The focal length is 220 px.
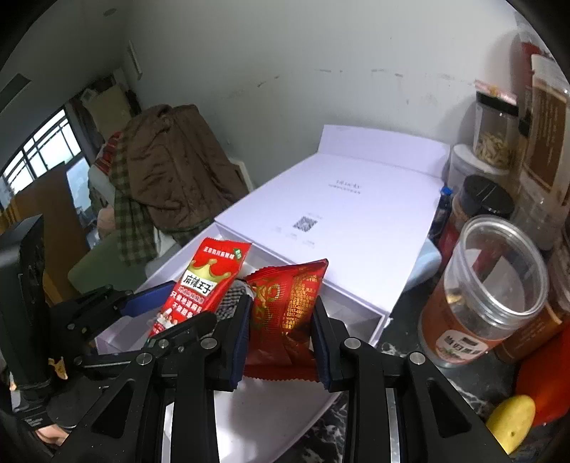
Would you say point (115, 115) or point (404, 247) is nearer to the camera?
point (404, 247)

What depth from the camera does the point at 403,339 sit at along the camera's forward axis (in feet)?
0.553

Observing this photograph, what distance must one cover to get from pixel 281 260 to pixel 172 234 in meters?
0.609

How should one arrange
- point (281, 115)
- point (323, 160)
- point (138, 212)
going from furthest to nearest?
point (138, 212) > point (281, 115) > point (323, 160)

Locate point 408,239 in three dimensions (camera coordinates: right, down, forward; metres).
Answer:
(0.114, -0.004, 0.174)

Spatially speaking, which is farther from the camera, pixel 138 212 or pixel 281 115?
pixel 138 212

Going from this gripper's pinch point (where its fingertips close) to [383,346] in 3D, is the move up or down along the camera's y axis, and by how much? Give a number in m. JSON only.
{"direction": "down", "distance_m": 0.058}

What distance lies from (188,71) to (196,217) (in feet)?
1.965

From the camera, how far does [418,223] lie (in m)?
0.183

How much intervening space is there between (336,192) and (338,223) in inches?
2.28

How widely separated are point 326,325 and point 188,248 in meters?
0.210

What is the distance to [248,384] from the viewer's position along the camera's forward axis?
0.170m

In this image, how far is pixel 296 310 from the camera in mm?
99

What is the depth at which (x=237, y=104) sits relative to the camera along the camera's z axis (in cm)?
54.4

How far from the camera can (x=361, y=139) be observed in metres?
0.303

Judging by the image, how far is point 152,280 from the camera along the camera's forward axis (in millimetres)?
224

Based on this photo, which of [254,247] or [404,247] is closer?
[404,247]

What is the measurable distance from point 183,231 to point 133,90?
7.985 feet

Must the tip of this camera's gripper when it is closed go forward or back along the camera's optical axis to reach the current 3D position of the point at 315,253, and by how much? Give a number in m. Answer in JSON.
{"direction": "forward", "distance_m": 0.059}

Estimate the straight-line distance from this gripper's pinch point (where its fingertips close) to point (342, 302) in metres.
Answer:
0.060

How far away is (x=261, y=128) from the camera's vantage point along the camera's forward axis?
0.541 metres

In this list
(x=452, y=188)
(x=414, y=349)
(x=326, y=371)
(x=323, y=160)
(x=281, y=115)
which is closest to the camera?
(x=326, y=371)

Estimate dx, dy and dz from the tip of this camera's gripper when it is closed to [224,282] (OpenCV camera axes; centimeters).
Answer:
(-4.5, -0.7, 3.4)

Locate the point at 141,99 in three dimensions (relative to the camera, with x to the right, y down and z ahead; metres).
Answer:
(-1.439, -1.486, 1.548)

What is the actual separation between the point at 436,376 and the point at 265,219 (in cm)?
21.3

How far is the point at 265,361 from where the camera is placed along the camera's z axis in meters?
0.103

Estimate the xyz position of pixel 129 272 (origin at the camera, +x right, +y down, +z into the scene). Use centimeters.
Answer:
(-71.5, 13.7, 84.5)
